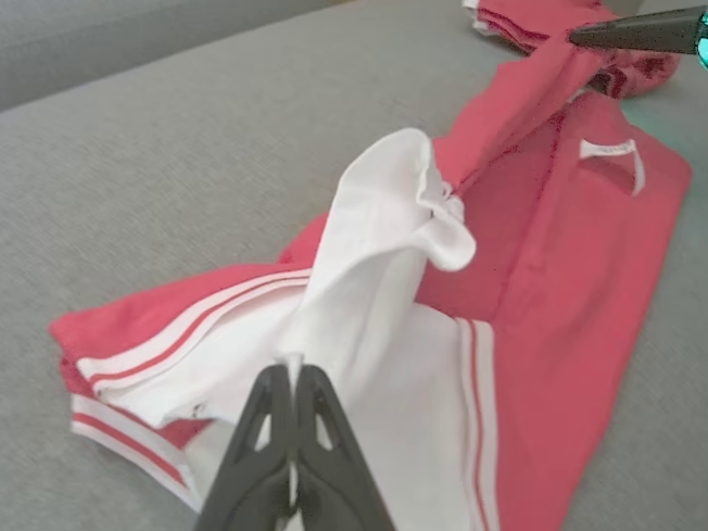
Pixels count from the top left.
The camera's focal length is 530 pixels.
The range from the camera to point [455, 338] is 25.0 cm.
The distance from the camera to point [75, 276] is 23.0 cm.
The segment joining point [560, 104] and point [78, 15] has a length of 41.8 cm.
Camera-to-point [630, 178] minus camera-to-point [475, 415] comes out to 16.9 cm.
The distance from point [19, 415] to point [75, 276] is 7.1 cm.
